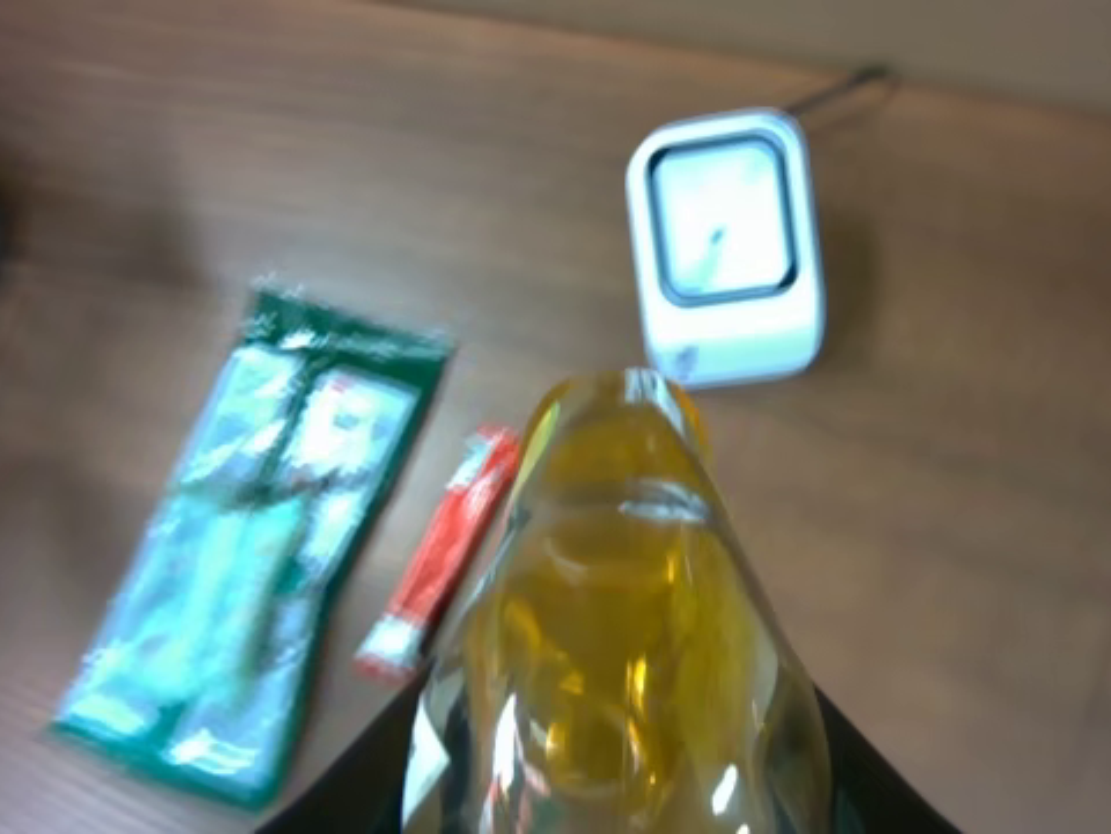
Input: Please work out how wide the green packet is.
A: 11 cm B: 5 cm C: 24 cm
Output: A
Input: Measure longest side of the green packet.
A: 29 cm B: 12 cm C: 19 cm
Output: A
